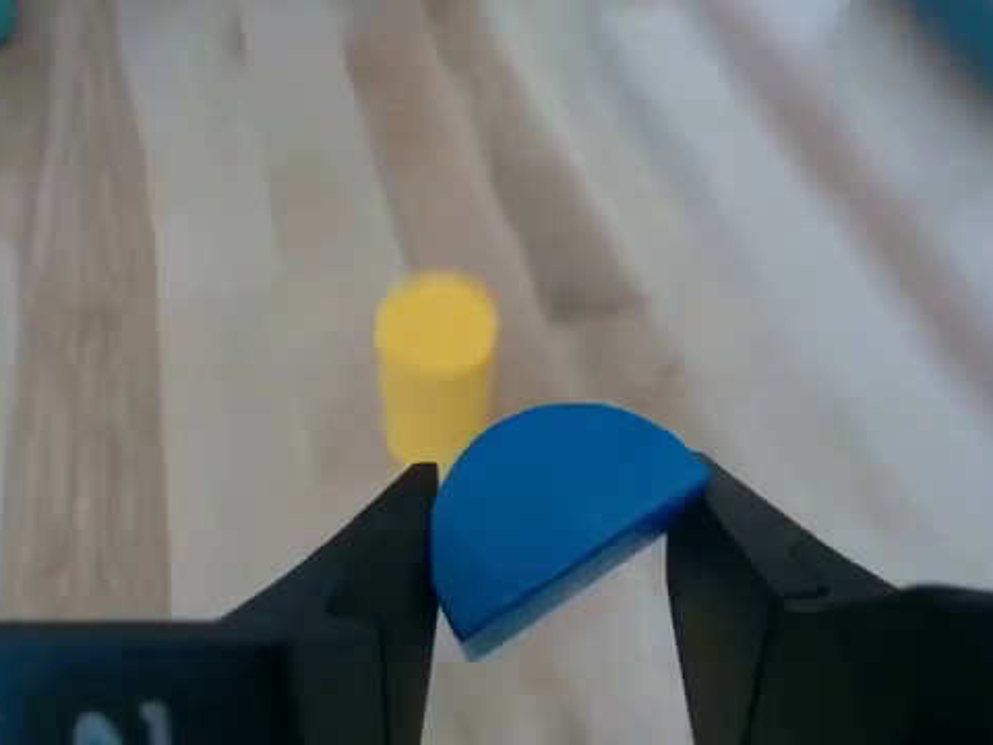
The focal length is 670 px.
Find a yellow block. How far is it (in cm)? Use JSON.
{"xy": [437, 321], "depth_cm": 16.2}
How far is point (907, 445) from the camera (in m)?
0.215
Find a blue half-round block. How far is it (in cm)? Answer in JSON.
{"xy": [569, 485], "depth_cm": 8.6}
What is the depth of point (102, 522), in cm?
19.4
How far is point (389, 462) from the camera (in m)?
0.207
